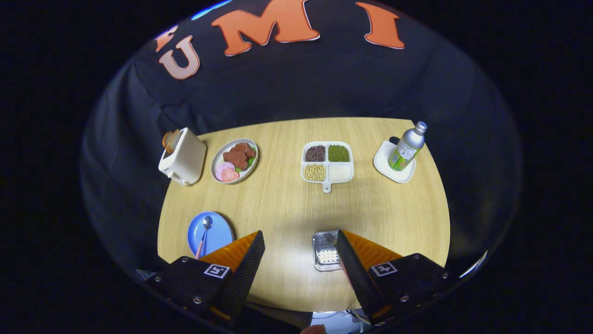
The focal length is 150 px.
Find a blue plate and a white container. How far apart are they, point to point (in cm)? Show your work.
Blue plate: at (219, 235), depth ≈ 38.2 cm
White container: at (349, 165), depth ≈ 44.0 cm
Gap across the image ≈ 46.7 cm
Depth gap = 44.0 − 38.2 = 5.8 cm
Total distance = √(gap across the image² + depth gap²) = √(46.7² + 5.8²) = 47.1 cm
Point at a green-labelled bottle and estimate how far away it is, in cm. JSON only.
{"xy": [410, 144], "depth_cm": 27.9}
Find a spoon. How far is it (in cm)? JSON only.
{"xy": [206, 219], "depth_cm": 40.7}
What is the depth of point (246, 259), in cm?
9.0
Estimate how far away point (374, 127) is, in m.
0.52
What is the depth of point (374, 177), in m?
0.41
